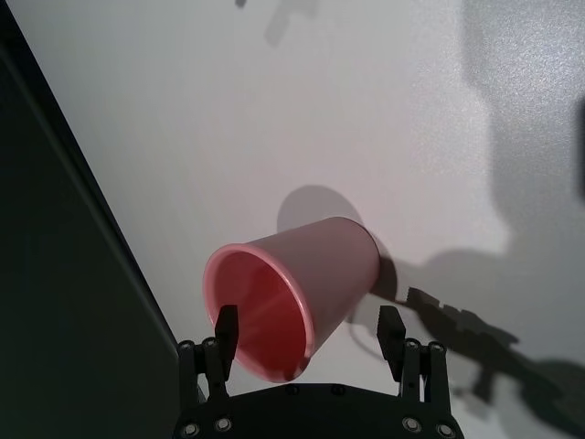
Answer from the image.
Find the depth of the cup at x=315, y=275.
15.5cm
Not the pixel distance, the real one: how far is the spot at pixel x=398, y=52 from the cup at x=315, y=275?
11.5cm
Of the spot at pixel x=349, y=296 and the spot at pixel x=87, y=289, which sits deeper in the scene?
The spot at pixel x=87, y=289
Is the distance from the camera to the spot at pixel x=344, y=110 smaller than the distance from the camera to the spot at pixel x=541, y=86?
Nope
How far from the spot at pixel x=91, y=388 is the spot at pixel x=87, y=289?
21.4cm
